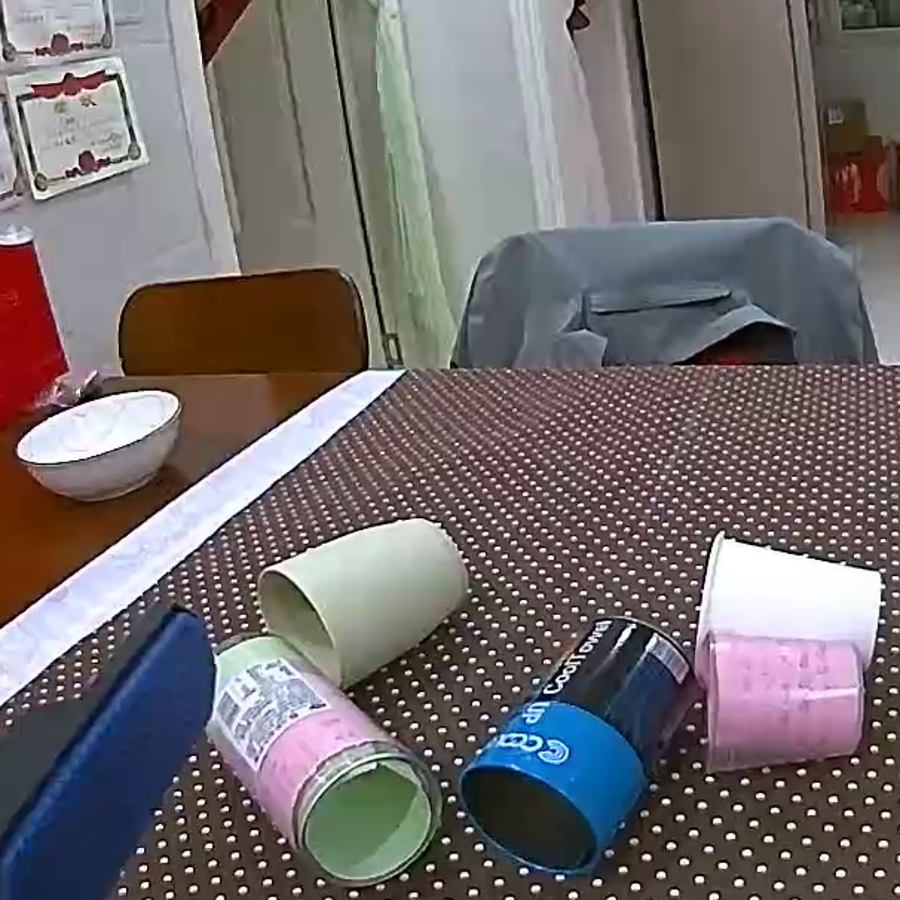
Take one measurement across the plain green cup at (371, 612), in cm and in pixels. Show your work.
Real size ≈ 7.4 cm
Edge pixels: (337, 538), (394, 662)
Size in the image = √((394 - 337)² + (662 - 538)²) = 136 px
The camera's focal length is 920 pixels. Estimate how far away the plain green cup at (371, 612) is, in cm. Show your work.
Distance from the camera = focal length × real size / size in the image = 920 × 7.4 / 136 = 50.1 cm
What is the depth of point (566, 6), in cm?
272.6
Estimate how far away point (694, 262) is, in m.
1.109
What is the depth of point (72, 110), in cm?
132.0
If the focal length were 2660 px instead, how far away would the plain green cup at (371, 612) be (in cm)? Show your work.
Distance from the camera = focal length × real size / size in the image = 2660 × 7.4 / 136 = 144.7 cm
